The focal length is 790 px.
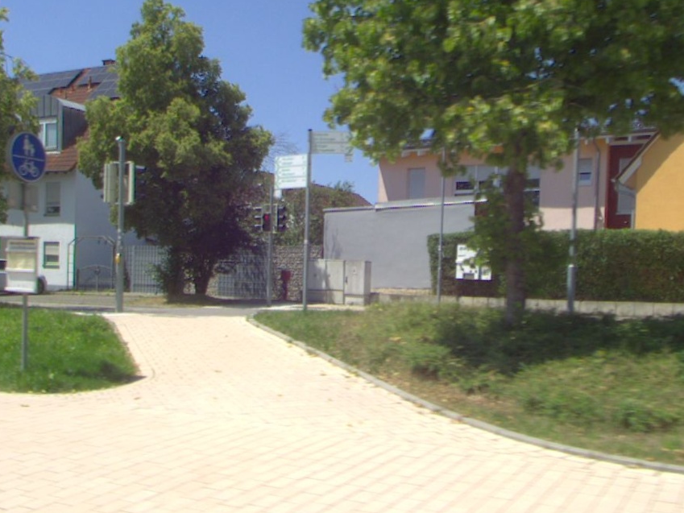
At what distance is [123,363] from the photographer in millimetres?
10730

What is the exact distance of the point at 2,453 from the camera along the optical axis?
20.1ft

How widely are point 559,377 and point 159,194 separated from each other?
67.0 feet

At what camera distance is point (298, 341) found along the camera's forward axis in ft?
41.3

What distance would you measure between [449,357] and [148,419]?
3983 millimetres

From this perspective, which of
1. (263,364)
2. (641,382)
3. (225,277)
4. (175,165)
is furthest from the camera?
(225,277)

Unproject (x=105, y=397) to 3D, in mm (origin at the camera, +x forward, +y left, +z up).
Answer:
(8857, 2698, -1543)

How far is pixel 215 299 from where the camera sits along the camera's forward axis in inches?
1075

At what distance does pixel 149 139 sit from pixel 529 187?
652 inches

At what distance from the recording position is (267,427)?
726cm

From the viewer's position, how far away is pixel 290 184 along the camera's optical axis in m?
15.4

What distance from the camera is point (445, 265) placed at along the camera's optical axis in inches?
974

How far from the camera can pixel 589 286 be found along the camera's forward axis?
22.8 metres

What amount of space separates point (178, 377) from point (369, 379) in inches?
99.2

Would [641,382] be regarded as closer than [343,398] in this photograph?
Yes

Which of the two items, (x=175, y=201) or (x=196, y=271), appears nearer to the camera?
(x=175, y=201)

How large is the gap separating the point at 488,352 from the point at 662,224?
764 inches

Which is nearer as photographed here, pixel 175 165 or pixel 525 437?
pixel 525 437

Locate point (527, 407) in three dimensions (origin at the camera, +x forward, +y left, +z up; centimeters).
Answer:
(788, -185, -145)

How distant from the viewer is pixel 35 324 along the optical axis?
1347cm

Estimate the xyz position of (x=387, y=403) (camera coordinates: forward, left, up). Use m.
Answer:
(8.56, -0.49, -1.54)

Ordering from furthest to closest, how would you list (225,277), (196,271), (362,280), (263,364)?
(225,277) > (196,271) > (362,280) > (263,364)

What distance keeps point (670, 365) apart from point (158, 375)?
20.4 feet
